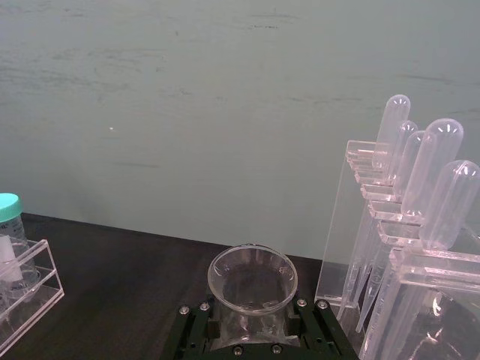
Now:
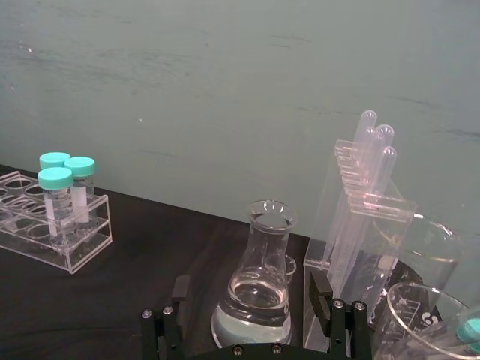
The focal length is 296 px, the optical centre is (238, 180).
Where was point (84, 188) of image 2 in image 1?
[6, 237]
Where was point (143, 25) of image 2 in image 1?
[100, 16]
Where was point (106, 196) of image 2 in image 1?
[45, 241]
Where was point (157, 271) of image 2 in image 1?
[120, 337]
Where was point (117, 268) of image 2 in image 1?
[66, 338]
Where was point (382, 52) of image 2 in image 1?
[386, 23]
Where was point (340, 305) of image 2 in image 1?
on the gripper
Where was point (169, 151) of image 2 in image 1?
[148, 161]
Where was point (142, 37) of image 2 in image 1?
[101, 31]
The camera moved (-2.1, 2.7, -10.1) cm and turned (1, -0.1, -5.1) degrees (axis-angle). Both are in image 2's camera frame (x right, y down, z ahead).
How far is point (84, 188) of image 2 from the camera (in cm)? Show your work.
In image 1: (6, 237)
Lens distortion: small
Corrected for the turn = (6, 237) rotated by (-1, 0.1, 5.1) degrees = (2, 221)
Disparity in x = 2 - 84 = -82 px
Pixels from centre = 2 - 238 = -236 px
Depth = (focal length * move right - pixels from centre * move ahead) / disparity = (296 * (-2.1) - (-236) * (-10.1)) / (-82) = (-621.6 - 2383.6) / (-82) = -3005.2 / (-82) = 36.6 cm
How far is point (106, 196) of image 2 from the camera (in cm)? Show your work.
In image 1: (45, 241)
Lens distortion: small
Corrected for the turn = (45, 241) rotated by (-1, 0.1, 5.1) degrees = (40, 229)
Disparity in x = 40 - 106 = -66 px
Pixels from centre = 40 - 238 = -198 px
Depth = (focal length * move right - pixels from centre * move ahead) / disparity = (296 * (-2.1) - (-198) * (-10.1)) / (-66) = (-621.6 - 1999.8) / (-66) = -2621.4 / (-66) = 39.7 cm
